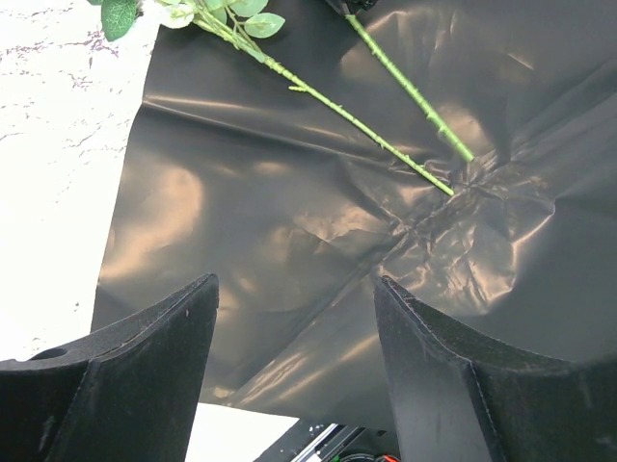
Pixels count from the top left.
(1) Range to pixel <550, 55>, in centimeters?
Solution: 38.0 cm
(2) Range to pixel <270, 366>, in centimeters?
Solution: 36.3 cm
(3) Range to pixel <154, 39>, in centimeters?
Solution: 32.7 cm
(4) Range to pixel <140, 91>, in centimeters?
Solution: 32.9 cm
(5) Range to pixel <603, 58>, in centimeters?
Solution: 38.7 cm
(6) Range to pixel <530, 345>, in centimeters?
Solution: 39.6 cm
